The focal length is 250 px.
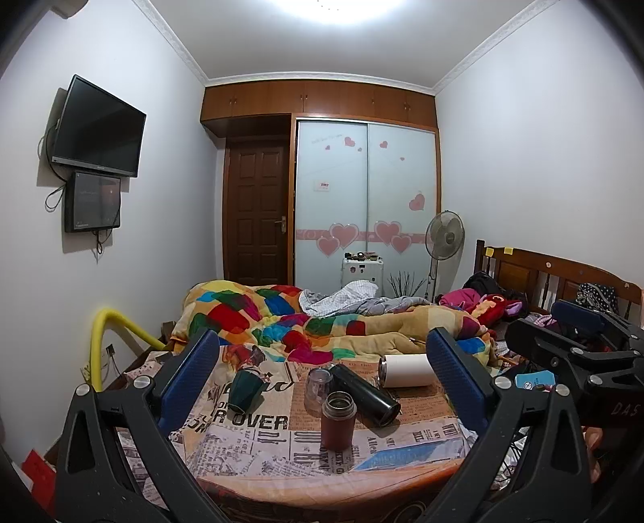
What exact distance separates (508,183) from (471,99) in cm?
89.5

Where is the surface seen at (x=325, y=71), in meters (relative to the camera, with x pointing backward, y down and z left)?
(-2.062, -2.008, -0.035)

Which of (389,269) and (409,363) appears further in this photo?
(389,269)

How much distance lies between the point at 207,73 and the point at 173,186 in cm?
134.0

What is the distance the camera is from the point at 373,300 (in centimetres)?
114.8

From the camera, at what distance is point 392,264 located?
2.475 m

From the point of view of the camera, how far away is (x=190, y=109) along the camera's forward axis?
186.5 cm

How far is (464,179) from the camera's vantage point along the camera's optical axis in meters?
1.902

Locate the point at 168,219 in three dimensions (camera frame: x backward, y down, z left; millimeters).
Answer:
(-1823, -354, 1320)

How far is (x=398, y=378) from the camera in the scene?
521mm

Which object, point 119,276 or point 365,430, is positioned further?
point 119,276

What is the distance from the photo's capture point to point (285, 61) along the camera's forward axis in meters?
1.844

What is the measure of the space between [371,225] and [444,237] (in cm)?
76.7

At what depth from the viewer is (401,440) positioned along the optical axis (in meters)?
0.383

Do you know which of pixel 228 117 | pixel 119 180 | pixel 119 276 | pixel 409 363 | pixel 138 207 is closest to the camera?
pixel 409 363

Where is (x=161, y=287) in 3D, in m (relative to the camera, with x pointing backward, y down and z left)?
(-1.704, 0.216, 1.308)

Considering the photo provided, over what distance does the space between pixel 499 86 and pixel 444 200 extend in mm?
1374

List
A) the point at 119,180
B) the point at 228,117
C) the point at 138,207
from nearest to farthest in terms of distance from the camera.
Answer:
the point at 119,180 < the point at 138,207 < the point at 228,117

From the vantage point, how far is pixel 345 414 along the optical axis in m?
0.347

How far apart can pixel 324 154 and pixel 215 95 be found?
1440 millimetres

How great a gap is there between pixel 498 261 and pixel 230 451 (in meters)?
1.813

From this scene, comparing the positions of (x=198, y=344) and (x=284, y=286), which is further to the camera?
(x=284, y=286)

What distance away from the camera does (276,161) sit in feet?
9.471
